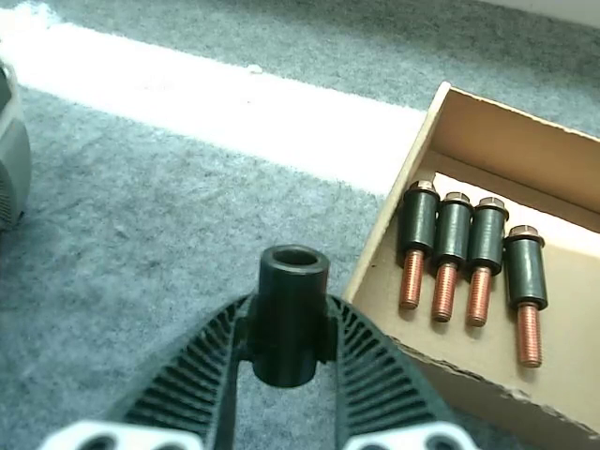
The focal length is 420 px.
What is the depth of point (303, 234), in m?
0.237
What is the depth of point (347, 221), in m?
0.245
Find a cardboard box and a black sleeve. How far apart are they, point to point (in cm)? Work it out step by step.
Cardboard box: pixel (487, 141), depth ≈ 25.6 cm
Black sleeve: pixel (292, 281), depth ≈ 10.7 cm
Difference across the image ≈ 12.9 cm
Depth difference = 25.6 − 10.7 = 14.9 cm
Distance = √(difference across the image² + depth difference²) = √(12.9² + 14.9²) = 19.7 cm
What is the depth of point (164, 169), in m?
0.254
